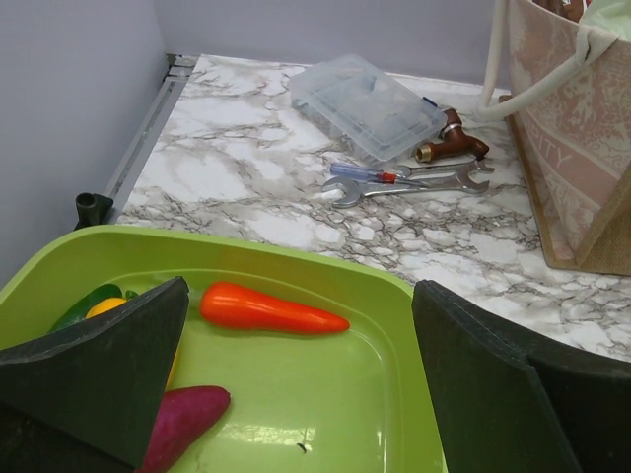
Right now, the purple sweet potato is 21.1cm from the gripper tips.
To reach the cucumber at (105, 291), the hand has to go left.
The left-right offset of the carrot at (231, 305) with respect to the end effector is 7.4cm to the left.
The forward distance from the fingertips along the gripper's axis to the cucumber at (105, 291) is 11.6cm.
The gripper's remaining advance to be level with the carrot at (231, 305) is 10.2cm.
